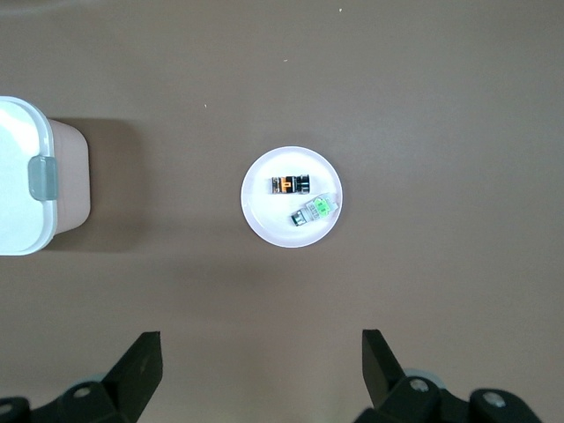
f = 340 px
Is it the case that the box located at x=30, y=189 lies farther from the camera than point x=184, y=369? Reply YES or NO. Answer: NO.
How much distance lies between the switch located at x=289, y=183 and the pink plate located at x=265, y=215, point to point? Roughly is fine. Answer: 7 cm.
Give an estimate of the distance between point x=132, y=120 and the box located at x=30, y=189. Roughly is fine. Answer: 22 cm.
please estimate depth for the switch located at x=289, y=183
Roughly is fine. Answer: 62 cm.
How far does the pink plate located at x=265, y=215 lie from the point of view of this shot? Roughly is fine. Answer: 64 cm.
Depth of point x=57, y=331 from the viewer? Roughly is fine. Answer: 69 cm.
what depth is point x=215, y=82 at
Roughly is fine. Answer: 62 cm.
